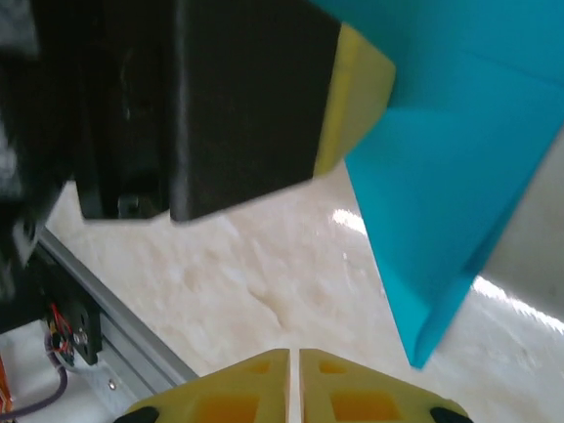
the spot at pixel x=525, y=272 camera distance (cm): 10.2
foreground pick, the spot at pixel x=19, y=52 vs the spot at pixel x=504, y=372: spot at pixel x=19, y=52
the spot at pixel x=504, y=372 to the spot at pixel x=525, y=181 dist (cm): 5.8
greater camera distance (the spot at pixel x=276, y=66, the spot at pixel x=525, y=181): spot at pixel x=525, y=181
distance camera to the spot at pixel x=426, y=303 (cm): 12.4
the spot at pixel x=310, y=115 depth from viewpoint (cm): 8.0
